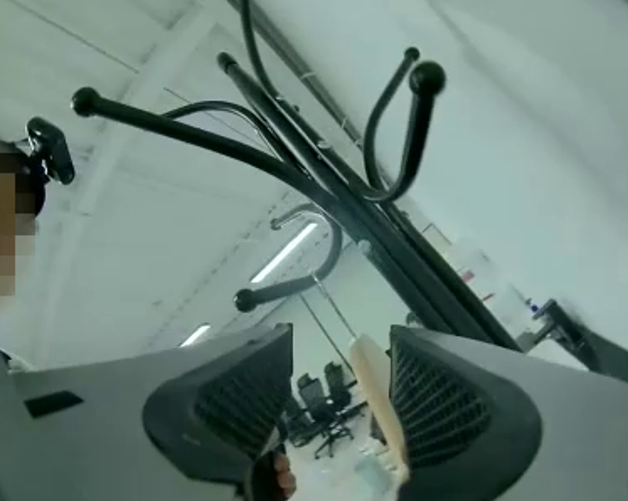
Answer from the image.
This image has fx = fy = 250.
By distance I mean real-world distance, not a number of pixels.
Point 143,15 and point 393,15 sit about 1.357 m from each other.
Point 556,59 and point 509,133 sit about 0.196 m from each other.
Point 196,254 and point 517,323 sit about 3.063 m from each other.
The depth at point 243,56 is 1.296 m.
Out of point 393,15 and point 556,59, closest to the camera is point 556,59.
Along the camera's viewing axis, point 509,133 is 0.316 m out.
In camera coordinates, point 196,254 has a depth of 2.852 m.
